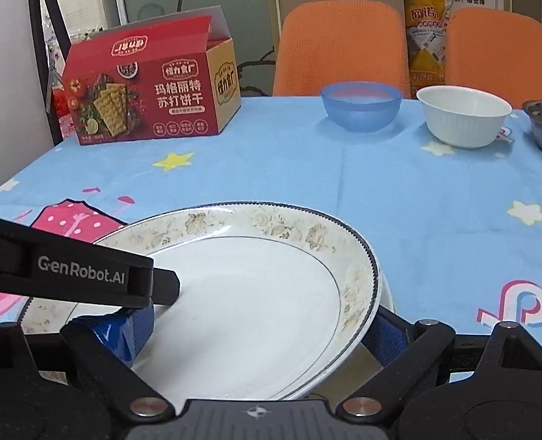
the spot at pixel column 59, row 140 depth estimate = 0.723 meters.
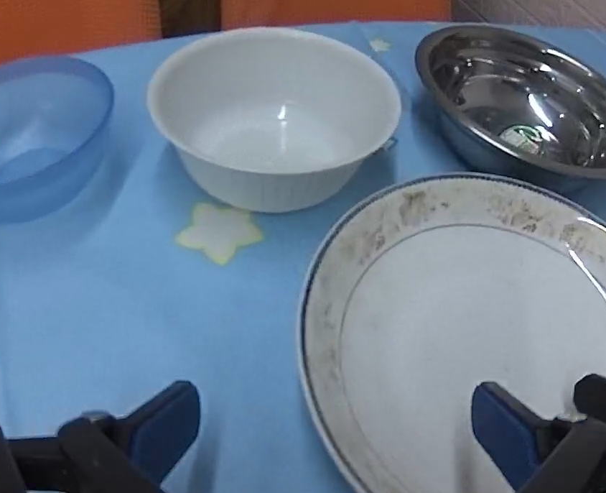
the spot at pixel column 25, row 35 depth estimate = 0.638 meters.
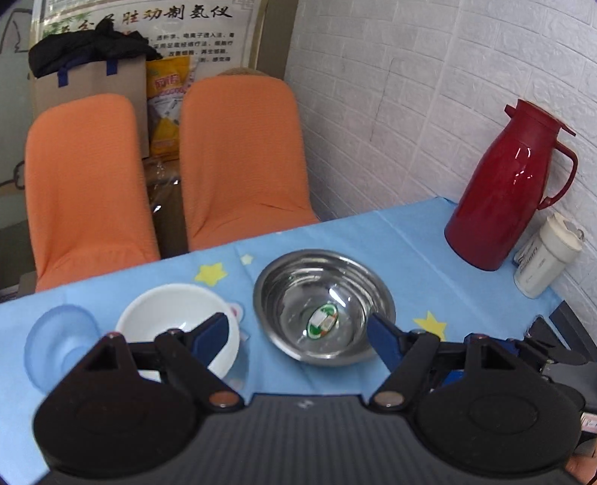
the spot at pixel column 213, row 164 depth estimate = 0.718 meters.
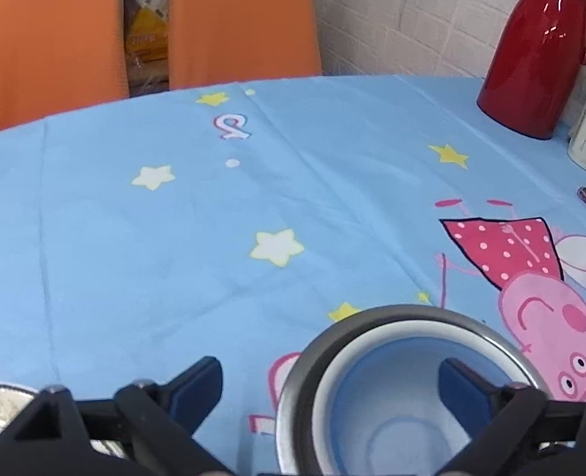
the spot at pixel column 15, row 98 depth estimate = 0.683 meters.
